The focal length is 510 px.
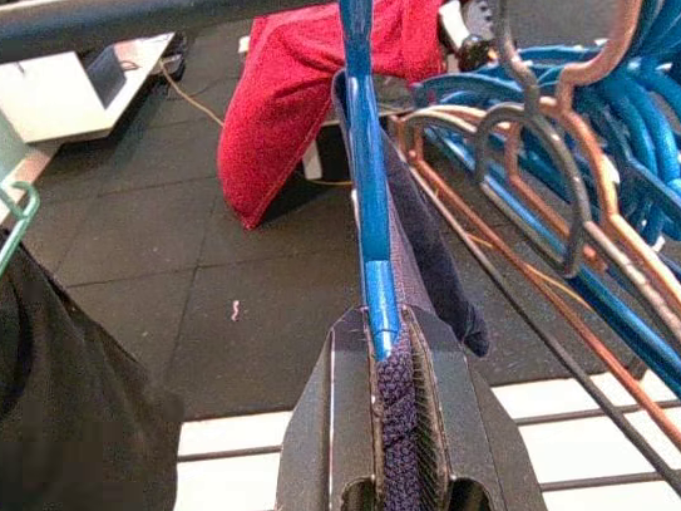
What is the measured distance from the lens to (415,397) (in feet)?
0.263

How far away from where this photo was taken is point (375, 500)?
0.220ft

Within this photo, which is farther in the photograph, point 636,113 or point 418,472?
point 636,113

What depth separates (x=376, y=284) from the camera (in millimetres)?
103

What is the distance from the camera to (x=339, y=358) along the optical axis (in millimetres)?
83

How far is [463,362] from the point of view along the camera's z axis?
3.36 inches

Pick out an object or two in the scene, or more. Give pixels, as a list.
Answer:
- blue hanger (363, 148)

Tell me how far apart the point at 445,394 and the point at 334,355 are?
0.061ft

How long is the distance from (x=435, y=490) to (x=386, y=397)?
0.015 m

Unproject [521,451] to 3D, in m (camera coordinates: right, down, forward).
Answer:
(0.026, 0.028, 0.073)

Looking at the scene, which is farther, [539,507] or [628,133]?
[628,133]

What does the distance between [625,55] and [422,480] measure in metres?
0.168

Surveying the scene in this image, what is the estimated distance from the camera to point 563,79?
19.1 cm

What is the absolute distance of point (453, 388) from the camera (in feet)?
0.260

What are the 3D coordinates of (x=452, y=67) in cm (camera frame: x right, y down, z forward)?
(27.5, -46.4, 124.9)

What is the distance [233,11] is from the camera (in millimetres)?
192

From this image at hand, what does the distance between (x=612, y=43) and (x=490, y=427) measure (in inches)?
6.01
